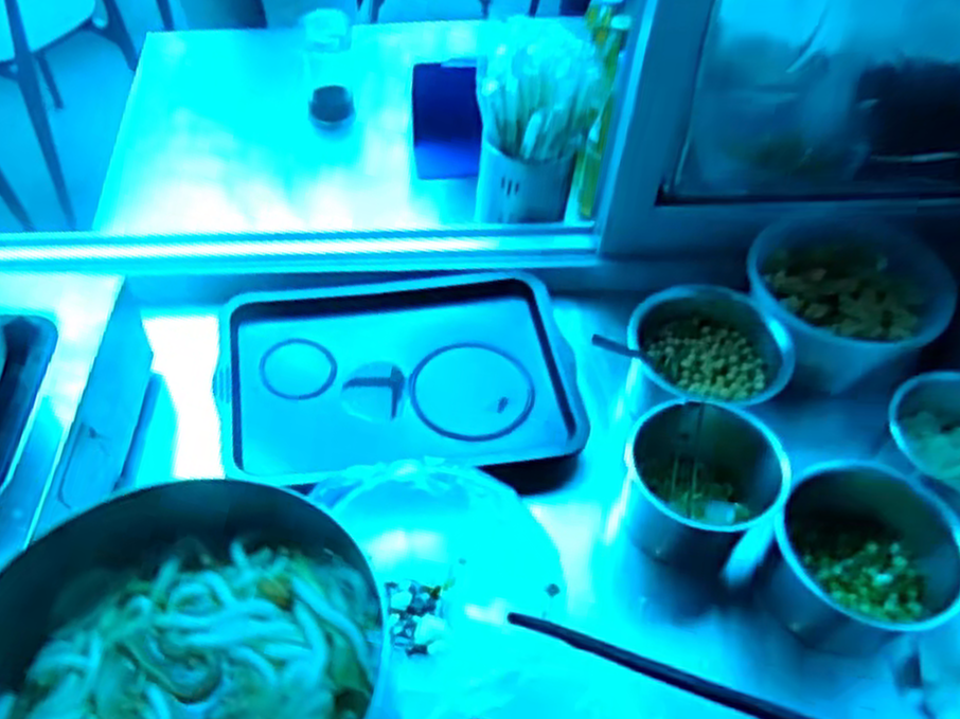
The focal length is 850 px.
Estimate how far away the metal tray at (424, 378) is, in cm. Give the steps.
Edge pixels: (214, 395), (575, 359)
Real size ≈ 33.9 cm
Size in the image = sqrt((575 - 214)^2 + (395 - 359)^2) = 363 px
Depth = focal length * real size / size in the image = 850 * 33.9 / 363 = 79.4 cm
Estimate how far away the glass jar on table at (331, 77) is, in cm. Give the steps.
Edge pixels: (325, 9), (330, 130)
Real size ≈ 16.4 cm
Size in the image = sqrt((330 - 325)^2 + (130 - 9)^2) = 121 px
Depth = focal length * real size / size in the image = 850 * 16.4 / 121 = 115.2 cm
